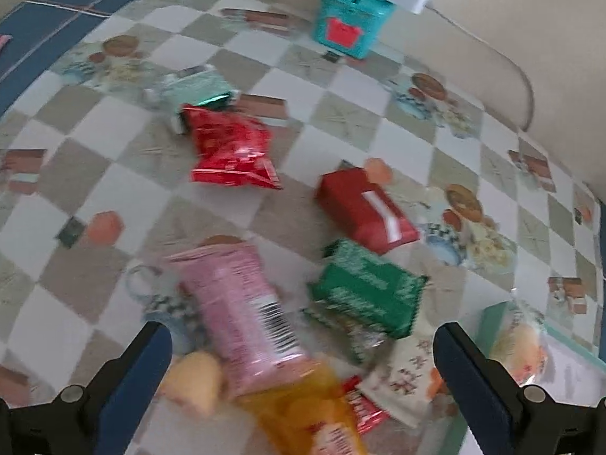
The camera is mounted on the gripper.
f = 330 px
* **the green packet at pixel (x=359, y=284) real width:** 4.3 cm
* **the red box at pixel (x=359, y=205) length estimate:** 7.7 cm
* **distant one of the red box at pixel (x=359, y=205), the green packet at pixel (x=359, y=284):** The red box
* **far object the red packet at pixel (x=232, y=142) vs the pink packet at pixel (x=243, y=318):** The red packet
